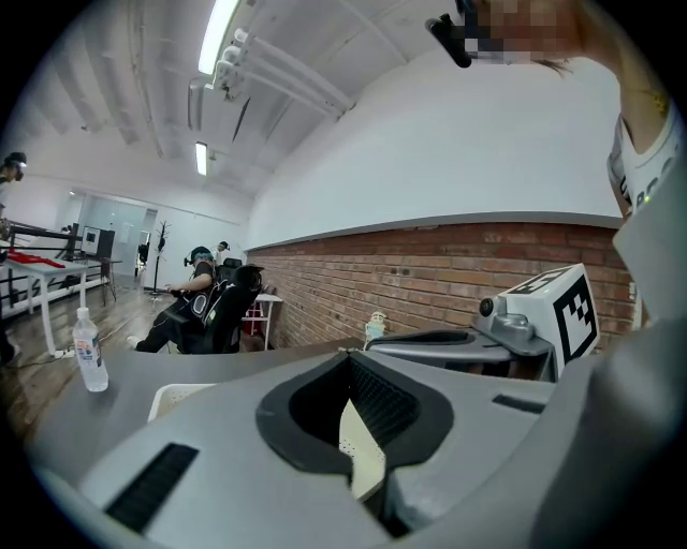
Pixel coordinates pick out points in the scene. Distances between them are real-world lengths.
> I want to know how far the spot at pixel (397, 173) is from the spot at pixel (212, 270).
5.3 feet.
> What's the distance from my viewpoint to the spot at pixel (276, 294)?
6.6 feet.
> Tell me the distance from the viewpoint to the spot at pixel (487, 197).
1.5 feet.
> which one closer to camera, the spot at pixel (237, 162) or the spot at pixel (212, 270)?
The spot at pixel (212, 270).
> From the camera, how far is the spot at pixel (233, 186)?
12.1 feet.
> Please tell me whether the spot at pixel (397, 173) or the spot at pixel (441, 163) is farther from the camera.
The spot at pixel (397, 173).
